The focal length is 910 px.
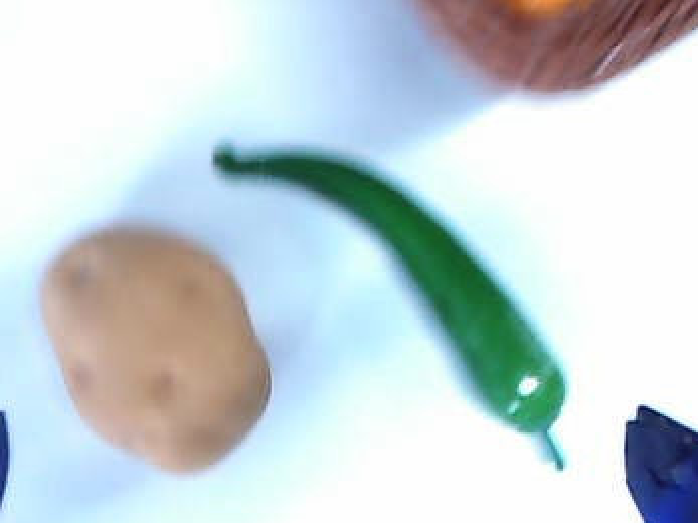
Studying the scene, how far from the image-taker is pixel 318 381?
0.352 meters

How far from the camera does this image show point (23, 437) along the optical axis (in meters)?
0.340

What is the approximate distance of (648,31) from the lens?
29.1 centimetres

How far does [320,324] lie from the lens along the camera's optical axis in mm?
355

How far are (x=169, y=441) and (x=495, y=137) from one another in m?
0.176

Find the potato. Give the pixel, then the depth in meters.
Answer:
(155, 346), 0.288 meters

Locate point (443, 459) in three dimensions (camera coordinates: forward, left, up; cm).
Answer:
(35.1, -3.6, -7.6)

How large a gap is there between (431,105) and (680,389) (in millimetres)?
148

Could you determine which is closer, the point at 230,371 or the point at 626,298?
the point at 230,371

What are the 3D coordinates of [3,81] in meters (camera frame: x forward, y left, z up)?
(0.368, 0.141, 0.073)

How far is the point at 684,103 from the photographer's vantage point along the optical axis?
14.89 inches

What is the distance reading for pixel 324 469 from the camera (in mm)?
347

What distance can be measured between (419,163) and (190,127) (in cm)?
9.4

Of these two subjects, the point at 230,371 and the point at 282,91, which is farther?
the point at 282,91

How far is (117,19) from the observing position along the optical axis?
0.376 metres

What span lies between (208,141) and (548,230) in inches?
5.53

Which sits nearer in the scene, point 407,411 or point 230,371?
point 230,371

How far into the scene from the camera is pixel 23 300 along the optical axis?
0.350m
